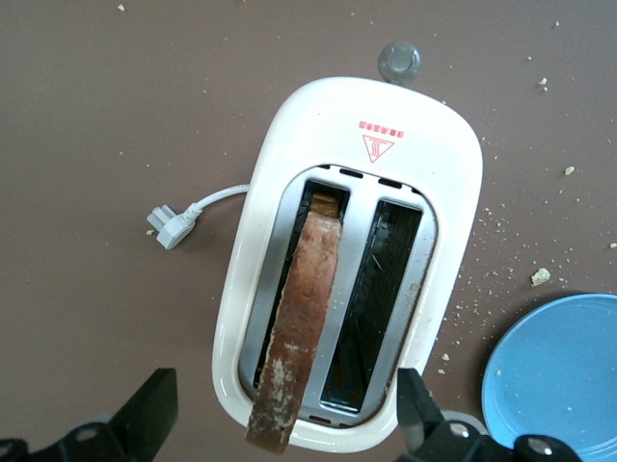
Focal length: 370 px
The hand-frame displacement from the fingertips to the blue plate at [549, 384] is 0.252 m right, 0.108 m down and 0.204 m forward.
